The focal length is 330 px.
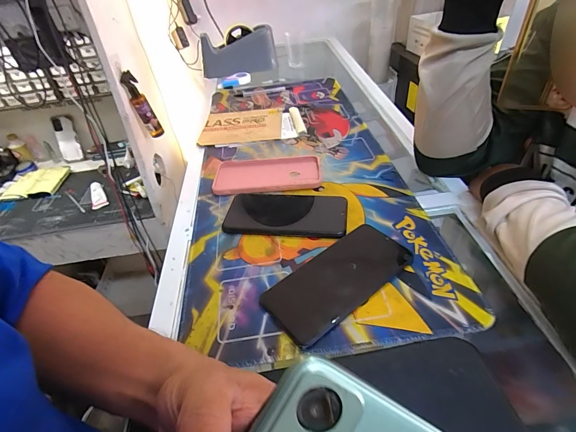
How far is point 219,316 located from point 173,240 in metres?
0.141

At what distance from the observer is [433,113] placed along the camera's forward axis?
0.400m

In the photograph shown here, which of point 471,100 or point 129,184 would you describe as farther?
point 129,184

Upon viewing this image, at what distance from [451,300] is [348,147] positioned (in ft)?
1.043

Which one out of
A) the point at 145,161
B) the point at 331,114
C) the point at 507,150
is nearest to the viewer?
the point at 507,150

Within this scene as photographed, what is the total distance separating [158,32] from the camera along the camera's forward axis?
3.401 ft

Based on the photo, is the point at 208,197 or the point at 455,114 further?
the point at 208,197

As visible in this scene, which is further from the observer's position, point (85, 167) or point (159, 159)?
point (85, 167)

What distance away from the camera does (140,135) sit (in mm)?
846

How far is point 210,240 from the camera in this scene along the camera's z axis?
1.386 feet

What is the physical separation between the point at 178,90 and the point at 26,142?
0.564m

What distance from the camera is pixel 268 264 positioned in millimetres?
386

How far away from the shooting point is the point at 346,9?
106.2cm

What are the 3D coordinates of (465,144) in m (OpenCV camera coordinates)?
(0.219, -0.088, 0.413)

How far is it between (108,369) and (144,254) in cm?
80.0

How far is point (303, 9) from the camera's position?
1102 millimetres

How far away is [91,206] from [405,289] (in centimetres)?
95.7

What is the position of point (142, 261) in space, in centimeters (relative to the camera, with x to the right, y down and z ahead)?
(-43.9, 13.5, 100.5)

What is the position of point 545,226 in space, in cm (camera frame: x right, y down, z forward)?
(23.7, 1.0, 30.9)

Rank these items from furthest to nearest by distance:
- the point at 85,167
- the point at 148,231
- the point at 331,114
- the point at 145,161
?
1. the point at 85,167
2. the point at 148,231
3. the point at 145,161
4. the point at 331,114

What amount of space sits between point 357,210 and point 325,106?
0.342 m

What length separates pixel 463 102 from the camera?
0.379m

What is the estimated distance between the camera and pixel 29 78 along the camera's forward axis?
0.961 metres
